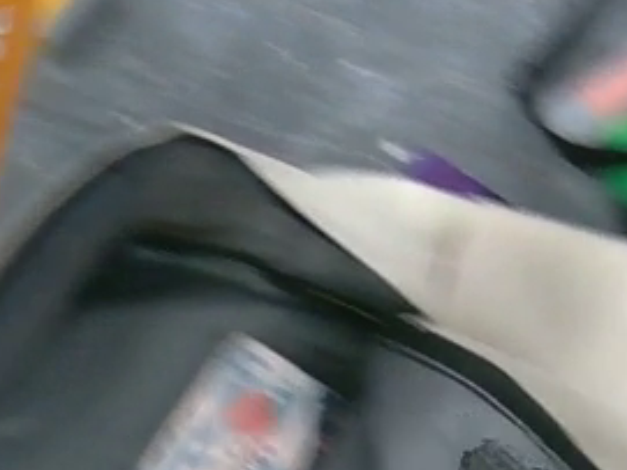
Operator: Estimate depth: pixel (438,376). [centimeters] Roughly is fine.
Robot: 31cm.
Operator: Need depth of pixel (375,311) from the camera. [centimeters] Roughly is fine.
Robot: 38cm.
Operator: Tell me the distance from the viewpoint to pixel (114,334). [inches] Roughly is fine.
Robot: 16in.
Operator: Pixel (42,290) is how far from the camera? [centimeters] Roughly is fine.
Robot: 35cm.
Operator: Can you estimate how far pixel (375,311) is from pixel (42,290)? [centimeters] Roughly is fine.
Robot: 13cm.
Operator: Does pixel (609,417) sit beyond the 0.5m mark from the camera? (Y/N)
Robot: N.
